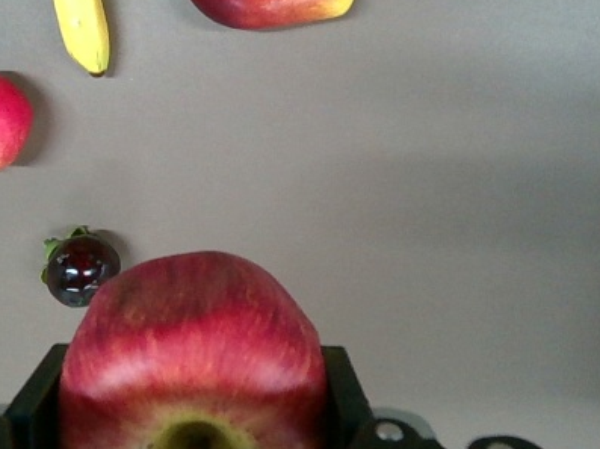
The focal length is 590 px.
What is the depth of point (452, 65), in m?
0.457
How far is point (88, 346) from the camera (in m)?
0.129
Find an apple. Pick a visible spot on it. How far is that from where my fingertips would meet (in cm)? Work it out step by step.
Where the fingertips would meet: pixel (197, 389), depth ≈ 16.4 cm
Apple: pixel (194, 381), depth ≈ 12.2 cm
Forward = object depth - fingertip depth = 12.2 - 16.4 = -4.2 cm
Right of the fingertips ≈ 0.2 cm
Down from the fingertips ≈ -1.8 cm
Distance = √(forward² + right² + down²) = √((-4.2)² + 0.2² + (-1.8)²) = 4.6 cm
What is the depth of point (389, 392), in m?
0.527
